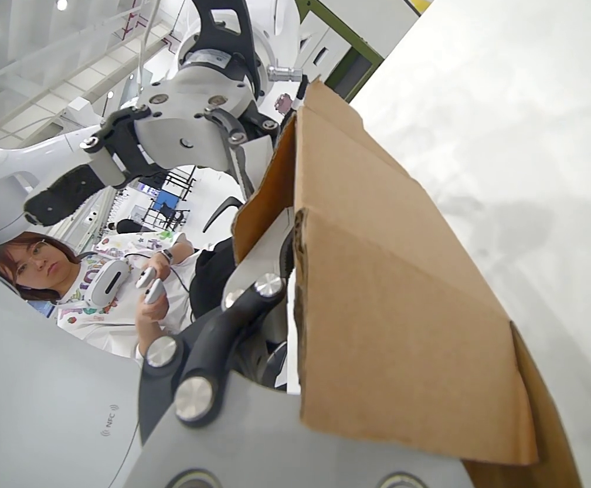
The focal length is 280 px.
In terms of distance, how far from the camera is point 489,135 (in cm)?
25.3

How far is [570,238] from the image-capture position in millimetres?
179

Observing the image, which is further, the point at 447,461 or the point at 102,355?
the point at 102,355

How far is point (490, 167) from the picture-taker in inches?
9.66

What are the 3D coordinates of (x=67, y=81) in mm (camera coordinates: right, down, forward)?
(-4493, -3130, 5033)

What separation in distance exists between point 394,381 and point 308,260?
33 mm

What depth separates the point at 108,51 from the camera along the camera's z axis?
547.1 cm

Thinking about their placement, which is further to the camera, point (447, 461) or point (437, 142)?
point (437, 142)

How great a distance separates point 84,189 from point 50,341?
347 millimetres

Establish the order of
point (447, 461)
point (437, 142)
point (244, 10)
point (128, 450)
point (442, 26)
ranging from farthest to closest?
point (128, 450) → point (442, 26) → point (437, 142) → point (244, 10) → point (447, 461)

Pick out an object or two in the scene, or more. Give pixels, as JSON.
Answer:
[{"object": "carton", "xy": [390, 307]}]

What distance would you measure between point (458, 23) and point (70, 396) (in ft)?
2.408

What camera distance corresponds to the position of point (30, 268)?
80.9 cm

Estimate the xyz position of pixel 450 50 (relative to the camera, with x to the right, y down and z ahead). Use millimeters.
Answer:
(214, -266, 331)

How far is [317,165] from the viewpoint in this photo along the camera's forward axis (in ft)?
0.293

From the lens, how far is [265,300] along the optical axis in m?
0.084

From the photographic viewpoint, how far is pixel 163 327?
94.8cm

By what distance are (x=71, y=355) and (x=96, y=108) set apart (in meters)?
6.929
